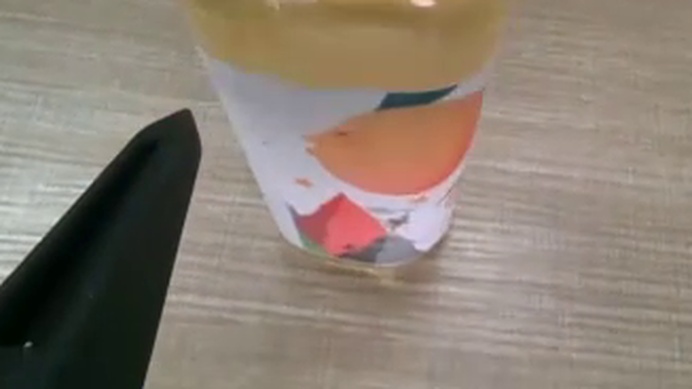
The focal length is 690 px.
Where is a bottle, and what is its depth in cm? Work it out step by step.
Location: (352, 20)
Edges: (193, 26), (498, 26)
Size in the image = 498 - 193 = 305 px
True size: about 5.7 cm
Distance = focal length * true size / size in the image = 690 * 5.7 / 305 = 12.9 cm
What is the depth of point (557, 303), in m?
0.254
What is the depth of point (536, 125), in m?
0.283
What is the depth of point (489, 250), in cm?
26.1
